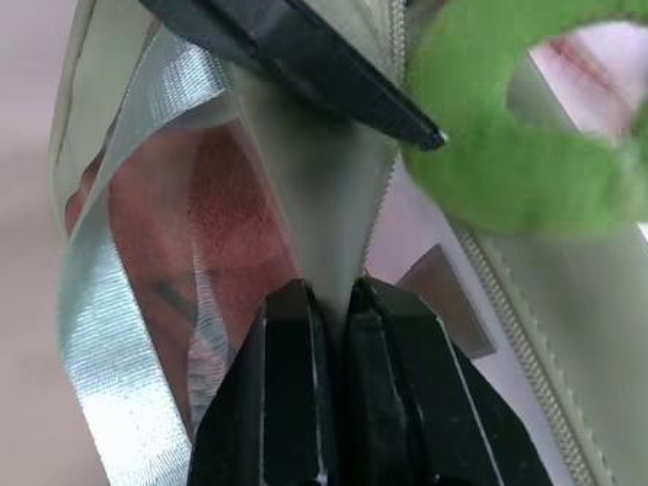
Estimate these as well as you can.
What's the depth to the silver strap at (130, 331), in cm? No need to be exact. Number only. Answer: 12
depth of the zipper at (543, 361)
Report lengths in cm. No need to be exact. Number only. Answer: 10
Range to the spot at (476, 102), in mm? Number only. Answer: 92
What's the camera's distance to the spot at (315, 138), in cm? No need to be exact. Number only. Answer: 9
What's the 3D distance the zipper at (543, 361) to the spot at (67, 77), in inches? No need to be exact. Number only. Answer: 6
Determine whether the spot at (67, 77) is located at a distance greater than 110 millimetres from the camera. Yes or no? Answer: yes
